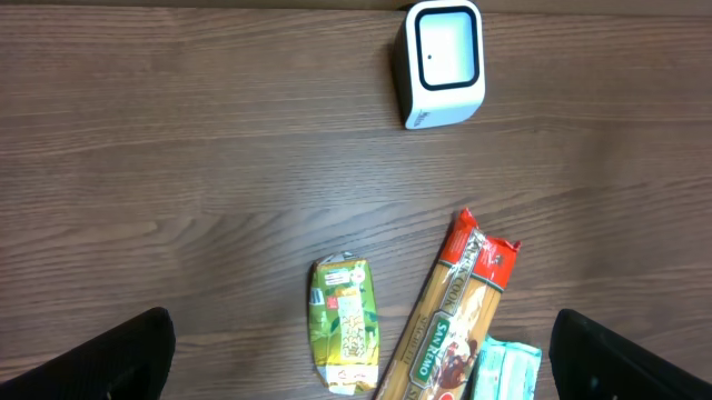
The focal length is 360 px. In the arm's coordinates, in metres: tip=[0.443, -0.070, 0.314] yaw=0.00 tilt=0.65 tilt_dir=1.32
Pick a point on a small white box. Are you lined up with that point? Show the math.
Small white box: at (438, 55)
Spot straight below the gripper: (302, 278)
Error right in the image: about 0.133 m
Error up in the image: about 0.242 m
Image right, in the arm's axes = (cos(yaw), sin(yaw)) = (cos(0.00), sin(0.00)) = (1.000, 0.000)
Image up, in the arm's axes = (-sin(yaw), cos(yaw)) = (0.000, 1.000)
Move = error right * image right + error up * image up = 0.133 * (1.000, 0.000) + 0.242 * (0.000, 1.000) = (0.133, 0.242) m
Target = tip + move = (0.443, -0.070) + (0.133, 0.242) = (0.576, 0.172) m
Length of the move = sqrt(0.133^2 + 0.242^2) = 0.276 m
Lined up (within 0.02 m)? 0.276 >= 0.02, so no
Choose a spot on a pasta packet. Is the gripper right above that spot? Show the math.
Pasta packet: at (431, 366)
Spot straight below the gripper: (302, 278)
Error right in the image: about 0.134 m
Error up in the image: about -0.087 m
Image right, in the arm's axes = (cos(yaw), sin(yaw)) = (cos(0.00), sin(0.00)) = (1.000, 0.000)
Image up, in the arm's axes = (-sin(yaw), cos(yaw)) = (0.000, 1.000)
Move = error right * image right + error up * image up = 0.134 * (1.000, 0.000) + (-0.087) * (0.000, 1.000) = (0.134, -0.087) m
Target = tip + move = (0.443, -0.070) + (0.134, -0.087) = (0.577, -0.157) m
Length of the move = sqrt(0.134^2 + (-0.087)^2) = 0.160 m
Lined up (within 0.02 m)? 0.160 >= 0.02, so no
